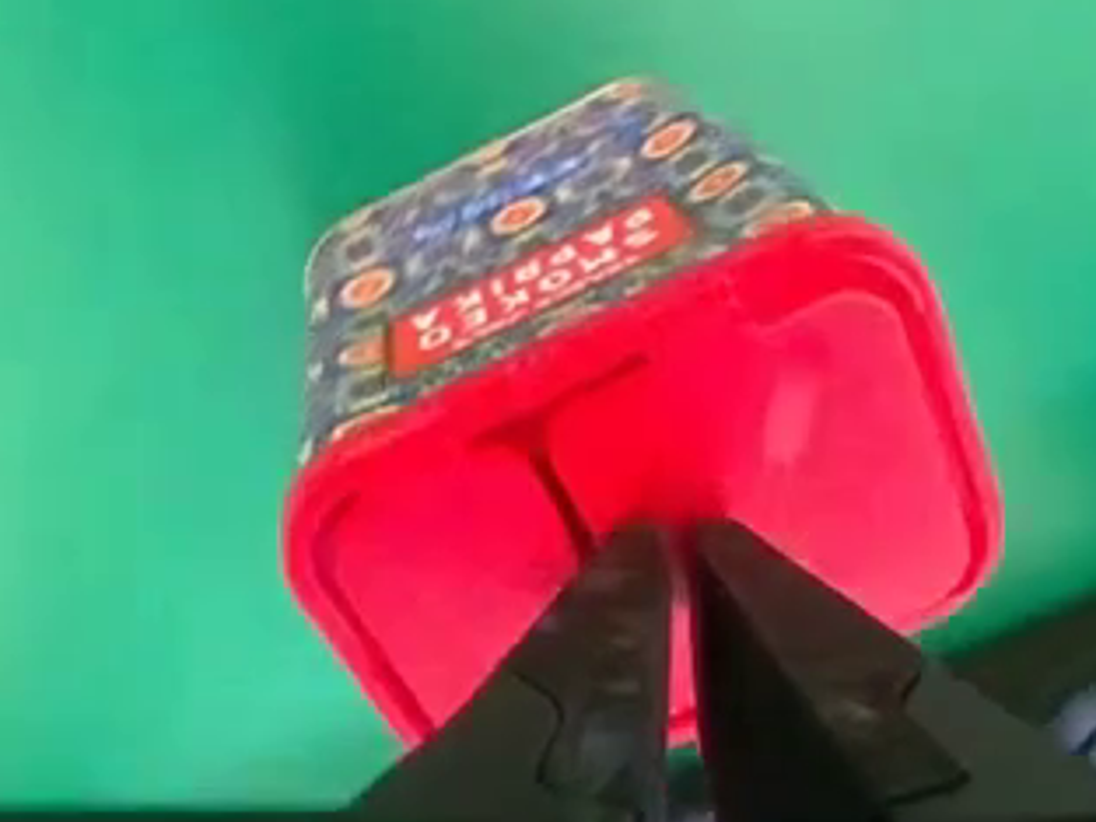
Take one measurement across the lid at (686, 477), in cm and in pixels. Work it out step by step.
True size ≈ 6.4 cm
Endpoints: (298, 595), (962, 394)
Apparent size = √((962 − 298)² + (595 − 394)²) = 694 px
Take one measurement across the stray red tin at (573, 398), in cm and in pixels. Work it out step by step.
True size ≈ 5.9 cm
Endpoints: (302, 459), (941, 316)
Apparent size = √((941 − 302)² + (459 − 316)²) = 655 px
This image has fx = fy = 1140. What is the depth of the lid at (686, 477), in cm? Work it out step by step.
Distance = focal length × true size ÷ apparent size = 1140 × 6.4 ÷ 694 = 10.5 cm
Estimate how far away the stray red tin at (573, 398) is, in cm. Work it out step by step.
Distance = focal length × true size ÷ apparent size = 1140 × 5.9 ÷ 655 = 10.3 cm
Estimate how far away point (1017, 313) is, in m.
0.205
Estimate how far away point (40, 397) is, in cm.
18.1
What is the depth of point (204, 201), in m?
0.172
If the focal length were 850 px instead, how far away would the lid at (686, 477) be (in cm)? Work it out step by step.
Distance = focal length × true size ÷ apparent size = 850 × 6.4 ÷ 694 = 7.8 cm
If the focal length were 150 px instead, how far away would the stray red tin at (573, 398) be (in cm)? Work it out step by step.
Distance = focal length × true size ÷ apparent size = 150 × 5.9 ÷ 655 = 1.4 cm
